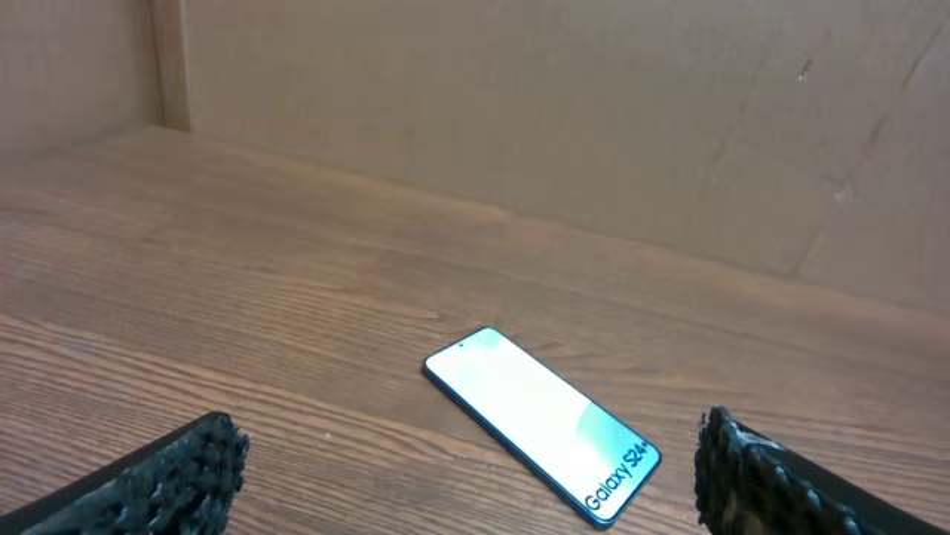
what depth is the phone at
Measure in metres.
About 0.297 m

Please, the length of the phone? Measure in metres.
About 0.156 m

